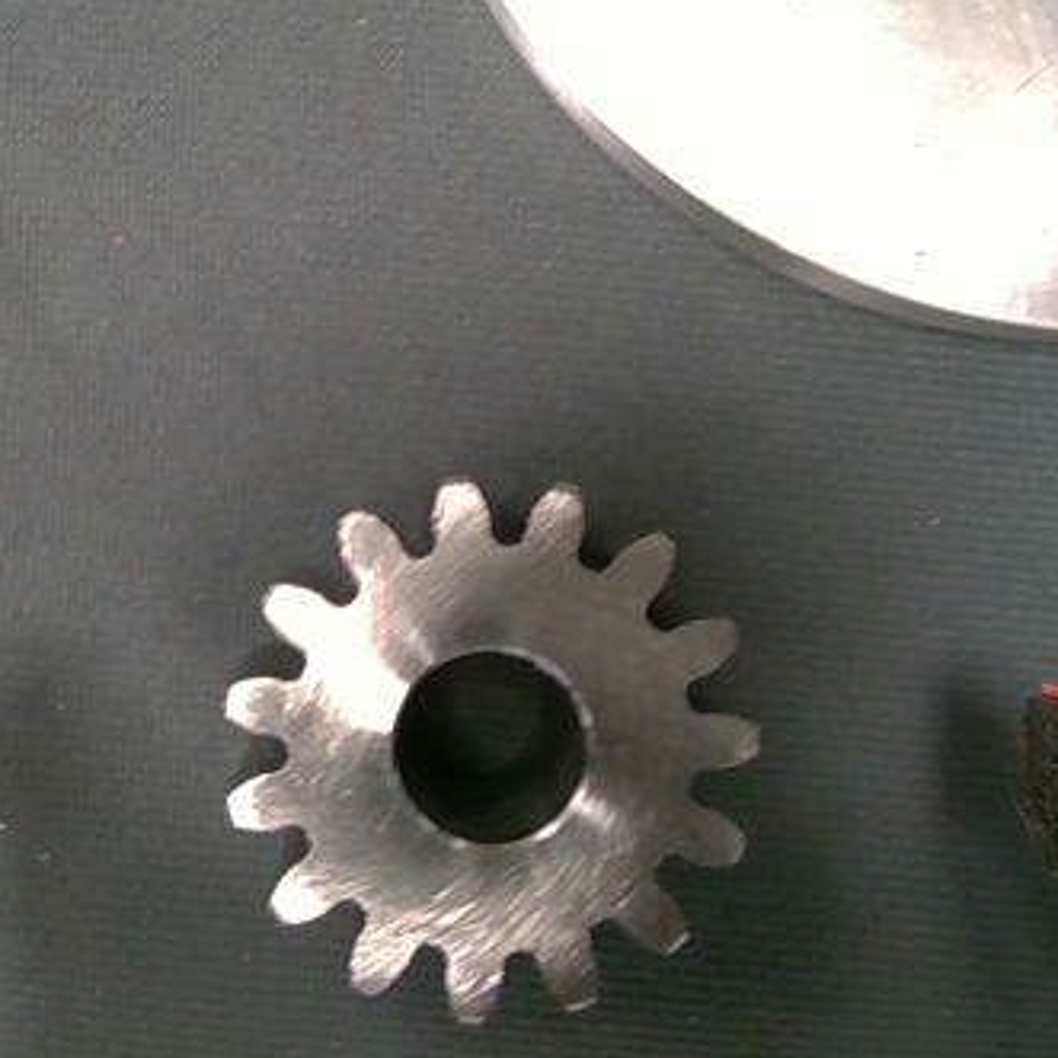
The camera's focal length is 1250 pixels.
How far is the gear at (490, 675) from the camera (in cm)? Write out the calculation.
Real size ≈ 3.6 cm
Edges: (485, 499), (500, 984)
Size in pixels = √((500 − 485)² + (984 − 499)²) = 485 px
Distance = focal length × real size ÷ size in pixels = 1250 × 3.6 ÷ 485 = 9.3 cm
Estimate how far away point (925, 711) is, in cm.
11.7
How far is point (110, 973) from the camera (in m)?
0.115
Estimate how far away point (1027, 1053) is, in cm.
11.5
